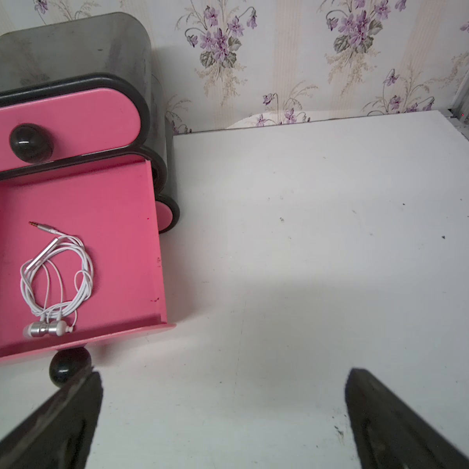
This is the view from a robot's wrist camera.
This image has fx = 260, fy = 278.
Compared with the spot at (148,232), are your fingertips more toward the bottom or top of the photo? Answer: bottom
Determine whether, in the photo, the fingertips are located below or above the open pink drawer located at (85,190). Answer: below
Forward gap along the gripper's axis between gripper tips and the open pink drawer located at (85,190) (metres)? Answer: 0.214 m
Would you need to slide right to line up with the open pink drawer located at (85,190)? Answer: no
